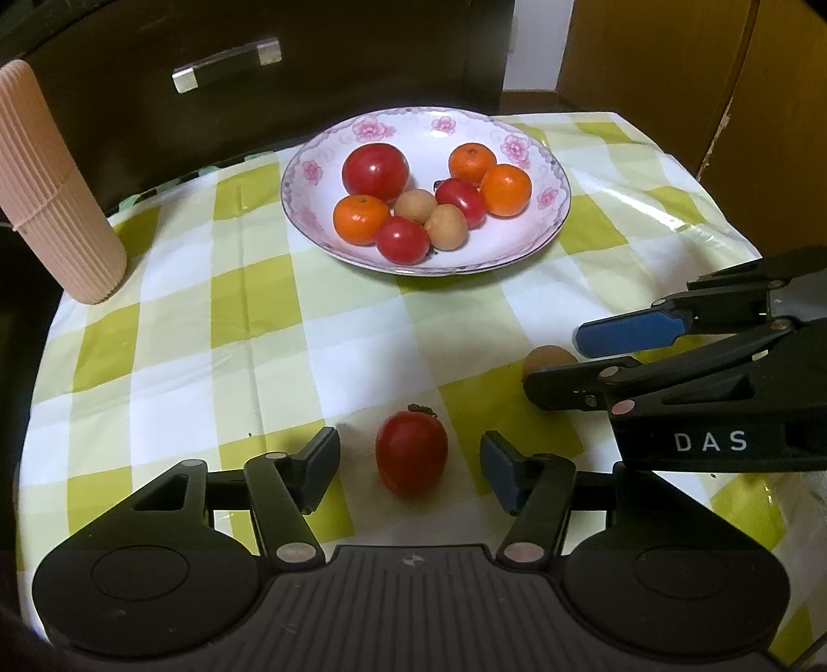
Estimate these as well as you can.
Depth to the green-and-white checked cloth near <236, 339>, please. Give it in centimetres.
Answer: Roughly 20.0 cm.
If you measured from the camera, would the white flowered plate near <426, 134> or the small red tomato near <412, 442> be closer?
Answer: The small red tomato.
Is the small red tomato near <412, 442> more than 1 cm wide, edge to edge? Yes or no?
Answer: Yes.
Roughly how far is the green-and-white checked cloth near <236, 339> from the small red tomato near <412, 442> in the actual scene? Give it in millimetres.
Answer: Roughly 118 mm.
